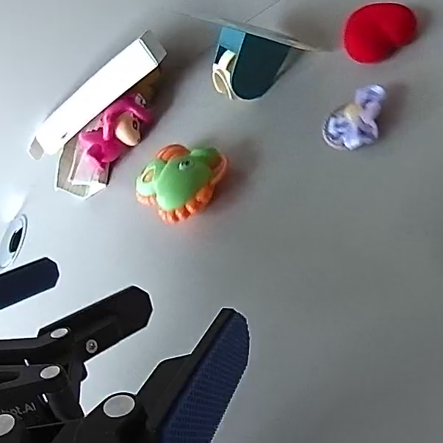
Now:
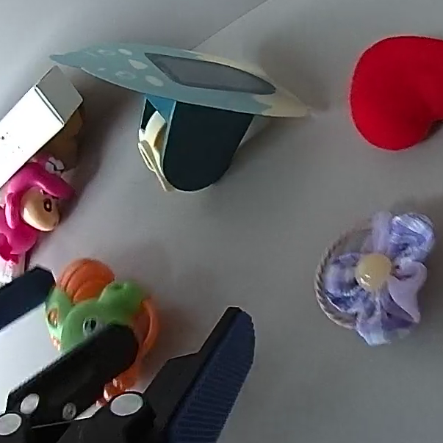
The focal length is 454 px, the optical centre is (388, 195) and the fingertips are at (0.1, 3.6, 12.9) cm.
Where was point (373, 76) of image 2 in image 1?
[357, 23]
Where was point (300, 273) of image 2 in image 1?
[313, 134]
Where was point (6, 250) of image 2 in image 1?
[99, 157]
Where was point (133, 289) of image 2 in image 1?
[209, 149]
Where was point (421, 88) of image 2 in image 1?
[384, 28]
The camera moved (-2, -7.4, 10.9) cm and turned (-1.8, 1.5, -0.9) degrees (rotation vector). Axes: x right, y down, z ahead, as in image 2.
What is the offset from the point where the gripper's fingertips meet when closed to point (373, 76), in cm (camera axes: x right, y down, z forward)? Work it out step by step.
Match in image 1: (357, 23)
Lens distortion: too large to triangulate
Estimated depth: about 15.5 cm
Right of the camera = (x - centre x) * depth / focal length = (373 - 388) * 15.5 / 454 = -0.5 cm
Down from the camera = (y - centre y) * depth / focal length = (76 - 195) * 15.5 / 454 = -4.1 cm
From the fingertips = (right, down, depth) - fingertips = (-0.5, -4.1, 15.5) - (0.1, 3.6, 12.9) = (-0.6, -7.7, 2.6) cm
Between the fingers? no
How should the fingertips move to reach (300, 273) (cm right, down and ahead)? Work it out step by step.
Match in image 1: (313, 134)
Lens distortion: small
With the camera's turn undone = (313, 134) rotated by (1.8, -1.5, 0.9) degrees = (301, 118)
Parallax in y = 118 - 273 = -155 px
Pixels from centre = 118 - 195 = -77 px
Depth = (focal length * move down - pixels from centre * move ahead) / parallax = (454 * (-7.4) - (-77) * 10.9) / (-155) = (-3359.6 - (-839.3)) / (-155) = -2520.3 / (-155) = 16.3 cm
Right of the camera = (x - centre x) * depth / focal length = (300 - 388) * 16.3 / 454 = -3.2 cm
Down from the camera = (y - centre y) * depth / focal length = (273 - 195) * 16.3 / 454 = 2.8 cm
From the fingertips = (right, down, depth) - fingertips = (-3.2, 2.8, 16.3) - (0.1, 3.6, 12.9) = (-3.3, -0.8, 3.4) cm
Between the fingers? no
